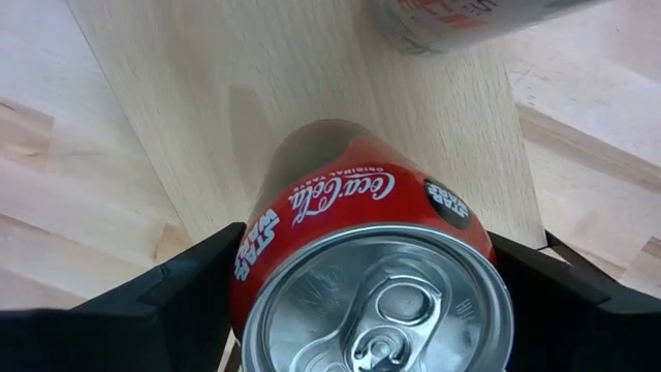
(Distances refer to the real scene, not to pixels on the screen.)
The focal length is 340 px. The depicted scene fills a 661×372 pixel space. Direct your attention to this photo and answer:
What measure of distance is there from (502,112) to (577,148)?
0.300 ft

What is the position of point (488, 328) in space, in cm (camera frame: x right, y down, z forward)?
(3.5, 3.1, 7.3)

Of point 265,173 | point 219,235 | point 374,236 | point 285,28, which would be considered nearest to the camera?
point 374,236

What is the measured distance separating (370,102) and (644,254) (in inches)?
9.37

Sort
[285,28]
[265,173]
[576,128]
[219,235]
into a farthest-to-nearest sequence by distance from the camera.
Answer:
[576,128] → [265,173] → [285,28] → [219,235]

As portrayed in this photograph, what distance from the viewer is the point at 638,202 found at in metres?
0.23

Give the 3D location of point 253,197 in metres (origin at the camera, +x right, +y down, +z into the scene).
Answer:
(-0.043, 0.008, 0.192)

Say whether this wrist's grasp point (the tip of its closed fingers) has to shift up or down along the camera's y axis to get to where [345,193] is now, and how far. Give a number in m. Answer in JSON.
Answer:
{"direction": "up", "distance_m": 0.017}

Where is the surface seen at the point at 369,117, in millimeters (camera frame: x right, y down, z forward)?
(21, -35, 178)

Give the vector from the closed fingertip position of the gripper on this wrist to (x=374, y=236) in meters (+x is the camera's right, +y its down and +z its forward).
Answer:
(-0.002, -0.009, -0.046)

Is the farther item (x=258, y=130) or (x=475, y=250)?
(x=258, y=130)

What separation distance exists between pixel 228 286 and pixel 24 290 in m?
0.29

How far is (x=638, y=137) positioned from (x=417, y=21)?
0.21 metres

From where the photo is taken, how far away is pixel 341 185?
0.230 ft

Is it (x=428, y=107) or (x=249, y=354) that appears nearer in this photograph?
(x=249, y=354)

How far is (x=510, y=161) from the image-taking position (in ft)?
0.60

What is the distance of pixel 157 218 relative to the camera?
247 mm

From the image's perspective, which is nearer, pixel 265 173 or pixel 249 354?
pixel 249 354

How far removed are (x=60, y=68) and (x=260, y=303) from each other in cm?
24.7

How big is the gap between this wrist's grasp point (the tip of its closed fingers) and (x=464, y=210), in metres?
0.04

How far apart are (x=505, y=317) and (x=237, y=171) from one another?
0.497 ft

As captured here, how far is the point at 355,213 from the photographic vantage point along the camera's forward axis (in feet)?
0.21

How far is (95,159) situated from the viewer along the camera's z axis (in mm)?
237

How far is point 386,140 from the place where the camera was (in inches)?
7.11

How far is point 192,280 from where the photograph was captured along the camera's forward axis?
69 mm

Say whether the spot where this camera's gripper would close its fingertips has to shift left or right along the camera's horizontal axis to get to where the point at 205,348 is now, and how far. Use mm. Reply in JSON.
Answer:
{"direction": "left", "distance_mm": 38}

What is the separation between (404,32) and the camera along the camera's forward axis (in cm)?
13.5
